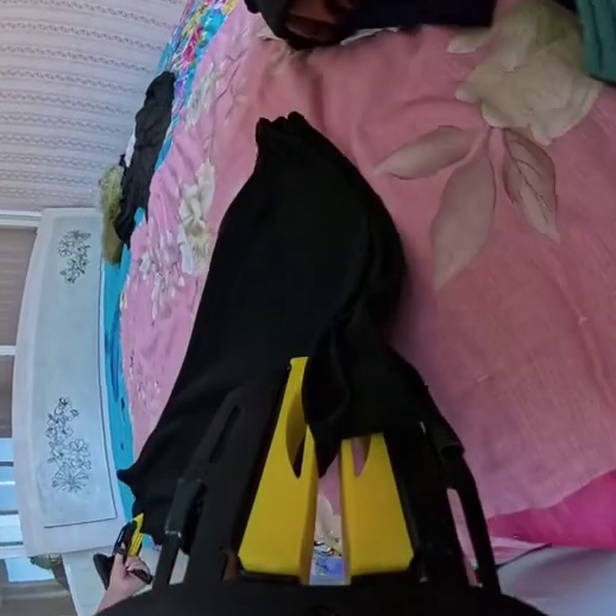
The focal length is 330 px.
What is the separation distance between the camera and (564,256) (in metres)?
0.109

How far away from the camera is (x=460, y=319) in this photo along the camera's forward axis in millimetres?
138

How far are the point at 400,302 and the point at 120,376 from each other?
1.446 metres

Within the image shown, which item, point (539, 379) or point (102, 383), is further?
point (102, 383)

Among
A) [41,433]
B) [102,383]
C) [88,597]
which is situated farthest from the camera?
[102,383]

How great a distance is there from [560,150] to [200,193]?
45.0cm

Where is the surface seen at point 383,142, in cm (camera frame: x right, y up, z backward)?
(4.2, 9.8, -18.1)

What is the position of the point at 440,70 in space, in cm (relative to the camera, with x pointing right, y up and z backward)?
(7.1, 13.7, -15.6)

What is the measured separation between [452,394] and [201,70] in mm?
723

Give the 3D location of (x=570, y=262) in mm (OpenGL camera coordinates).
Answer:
(102, 22, -107)

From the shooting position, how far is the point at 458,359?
0.448 ft

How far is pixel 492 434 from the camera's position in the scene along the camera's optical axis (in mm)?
121

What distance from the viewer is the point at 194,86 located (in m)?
0.586

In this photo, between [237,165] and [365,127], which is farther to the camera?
[237,165]

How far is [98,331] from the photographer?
155.2 centimetres

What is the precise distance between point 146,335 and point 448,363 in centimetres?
71.1

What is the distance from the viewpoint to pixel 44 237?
5.533ft

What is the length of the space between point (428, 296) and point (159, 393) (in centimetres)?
58.6

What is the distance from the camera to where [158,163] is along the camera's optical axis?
0.791 meters

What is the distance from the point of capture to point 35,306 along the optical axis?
1.461 meters

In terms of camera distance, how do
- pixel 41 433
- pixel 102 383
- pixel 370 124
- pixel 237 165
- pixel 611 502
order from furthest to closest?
pixel 102 383, pixel 41 433, pixel 237 165, pixel 370 124, pixel 611 502

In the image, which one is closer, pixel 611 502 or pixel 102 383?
pixel 611 502

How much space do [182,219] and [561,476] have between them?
581 mm
